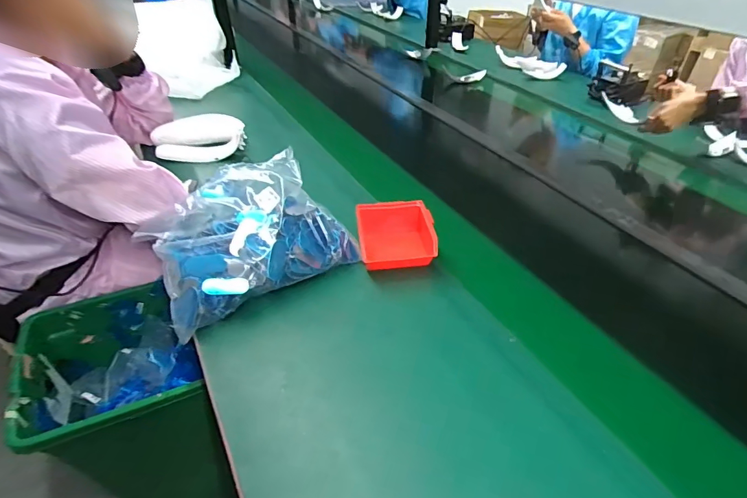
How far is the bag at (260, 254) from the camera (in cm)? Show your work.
Opposite edges: (171, 323), (353, 236)
Physical size ≈ 32.3 cm
Size in the image = √((353 - 171)² + (323 - 236)²) = 202 px
Focal length ≈ 410 px
Distance from the camera = focal length × physical size / size in the image = 410 × 32.3 / 202 = 65.6 cm
